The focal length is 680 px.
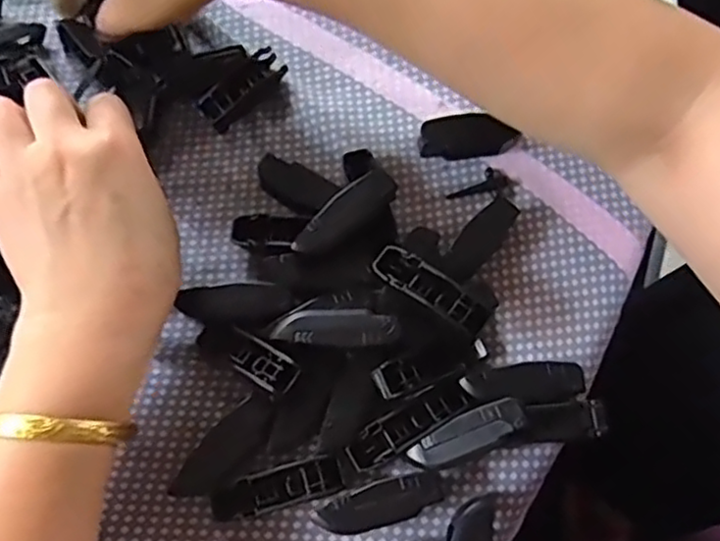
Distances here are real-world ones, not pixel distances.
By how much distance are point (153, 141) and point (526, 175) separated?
194 mm

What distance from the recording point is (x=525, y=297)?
32.9 cm

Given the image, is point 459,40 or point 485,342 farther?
point 485,342

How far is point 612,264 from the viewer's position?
0.333m

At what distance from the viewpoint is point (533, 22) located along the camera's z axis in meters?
0.269

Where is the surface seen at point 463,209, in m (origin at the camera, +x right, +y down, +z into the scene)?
(0.052, -0.031, 0.342)

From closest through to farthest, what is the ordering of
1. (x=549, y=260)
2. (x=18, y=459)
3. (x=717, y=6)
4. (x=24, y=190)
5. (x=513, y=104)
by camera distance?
(x=18, y=459) → (x=24, y=190) → (x=513, y=104) → (x=549, y=260) → (x=717, y=6)

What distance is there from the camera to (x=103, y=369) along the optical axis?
0.255m

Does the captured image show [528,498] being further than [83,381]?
Yes

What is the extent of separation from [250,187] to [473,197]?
0.114 meters

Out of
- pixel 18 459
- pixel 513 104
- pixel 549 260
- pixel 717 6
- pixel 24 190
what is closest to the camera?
pixel 18 459

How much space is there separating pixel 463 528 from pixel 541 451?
5.2cm

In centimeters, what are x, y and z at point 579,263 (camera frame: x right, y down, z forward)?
(10.9, -0.3, 33.4)

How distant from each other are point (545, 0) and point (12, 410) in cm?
25.1

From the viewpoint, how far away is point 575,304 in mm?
327

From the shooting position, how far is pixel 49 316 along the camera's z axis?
0.258 meters

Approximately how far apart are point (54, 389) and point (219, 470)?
0.253 ft

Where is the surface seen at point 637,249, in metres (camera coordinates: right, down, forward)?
(0.139, -0.010, 0.339)

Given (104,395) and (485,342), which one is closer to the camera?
(104,395)

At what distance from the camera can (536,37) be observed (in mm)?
271

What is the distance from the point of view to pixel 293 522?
294 mm

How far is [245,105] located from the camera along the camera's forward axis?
358 mm

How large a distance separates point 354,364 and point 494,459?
7.6 centimetres
